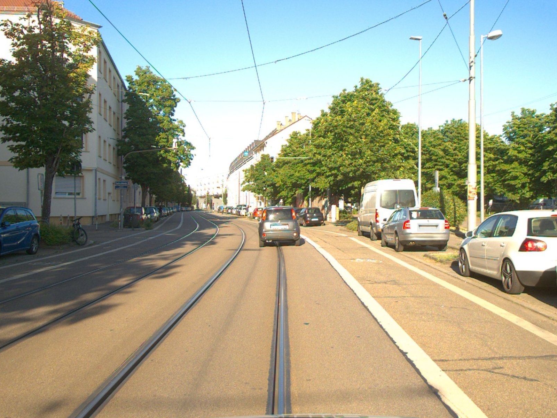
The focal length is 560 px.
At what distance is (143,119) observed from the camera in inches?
2071

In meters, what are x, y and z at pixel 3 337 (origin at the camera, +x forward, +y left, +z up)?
(6.88, 3.31, -1.47)

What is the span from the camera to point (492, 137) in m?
62.6

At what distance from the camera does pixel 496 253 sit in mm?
10840

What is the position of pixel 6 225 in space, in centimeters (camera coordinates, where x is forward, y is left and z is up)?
(1747, 833, -47)

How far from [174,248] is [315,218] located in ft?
80.4

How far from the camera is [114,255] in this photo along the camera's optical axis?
1834cm

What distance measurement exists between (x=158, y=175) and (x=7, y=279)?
41.3 m

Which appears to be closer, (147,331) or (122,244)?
(147,331)

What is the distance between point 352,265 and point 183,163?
41916 millimetres

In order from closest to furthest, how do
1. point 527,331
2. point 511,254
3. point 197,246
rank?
point 527,331 → point 511,254 → point 197,246

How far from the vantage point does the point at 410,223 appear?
18.5 metres

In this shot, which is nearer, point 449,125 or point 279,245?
point 279,245

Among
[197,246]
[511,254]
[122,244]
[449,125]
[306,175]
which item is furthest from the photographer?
[449,125]

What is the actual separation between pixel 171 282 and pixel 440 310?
5.62 metres

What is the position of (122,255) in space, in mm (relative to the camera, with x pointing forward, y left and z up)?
(18034, 4969, -1420)

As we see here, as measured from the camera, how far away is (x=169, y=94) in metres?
54.8

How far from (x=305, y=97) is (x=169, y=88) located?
35496 millimetres

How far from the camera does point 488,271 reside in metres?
11.3

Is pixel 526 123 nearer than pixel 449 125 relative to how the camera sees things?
Yes

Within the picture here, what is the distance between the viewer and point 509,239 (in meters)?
10.3

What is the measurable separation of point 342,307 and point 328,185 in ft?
141

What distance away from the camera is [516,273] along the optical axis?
32.6 feet
